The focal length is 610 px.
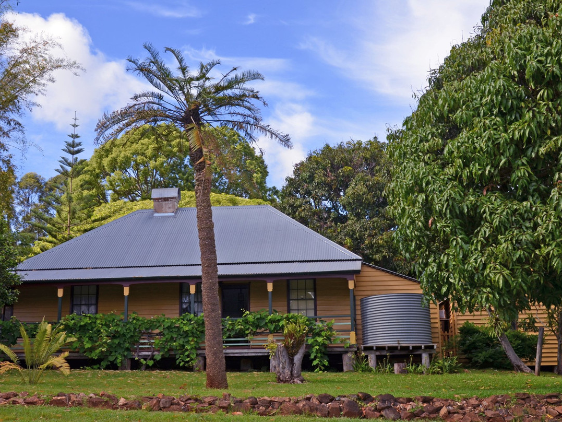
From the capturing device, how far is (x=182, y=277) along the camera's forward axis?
65.4 feet

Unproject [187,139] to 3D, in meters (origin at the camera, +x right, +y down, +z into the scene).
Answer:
(-2.26, -1.73, 14.59)

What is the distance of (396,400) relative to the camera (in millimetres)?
9554

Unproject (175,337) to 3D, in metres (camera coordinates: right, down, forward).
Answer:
(-3.34, 3.99, 19.16)

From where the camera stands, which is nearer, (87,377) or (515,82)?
(515,82)

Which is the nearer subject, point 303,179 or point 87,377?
point 87,377

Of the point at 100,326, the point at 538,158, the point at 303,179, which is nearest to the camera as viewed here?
the point at 538,158

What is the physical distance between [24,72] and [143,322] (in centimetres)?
871

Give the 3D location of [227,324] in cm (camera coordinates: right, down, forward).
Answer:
(-172, 361, 1936)

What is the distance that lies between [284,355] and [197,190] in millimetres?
4425

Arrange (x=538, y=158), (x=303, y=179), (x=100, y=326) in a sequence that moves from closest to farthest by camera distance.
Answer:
(x=538, y=158) → (x=100, y=326) → (x=303, y=179)

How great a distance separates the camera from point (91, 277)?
66.5ft

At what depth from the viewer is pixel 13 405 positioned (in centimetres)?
947

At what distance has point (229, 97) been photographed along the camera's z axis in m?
14.6

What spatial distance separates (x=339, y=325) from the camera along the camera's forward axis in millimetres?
20812

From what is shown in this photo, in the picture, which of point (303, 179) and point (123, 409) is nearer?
point (123, 409)

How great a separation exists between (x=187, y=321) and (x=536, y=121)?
12.5 metres

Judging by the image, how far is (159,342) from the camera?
1911 cm

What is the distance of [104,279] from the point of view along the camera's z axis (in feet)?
66.1

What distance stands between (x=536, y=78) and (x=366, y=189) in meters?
20.6

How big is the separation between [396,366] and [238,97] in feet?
29.8

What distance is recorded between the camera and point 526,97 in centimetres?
1134

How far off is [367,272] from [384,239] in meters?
8.11
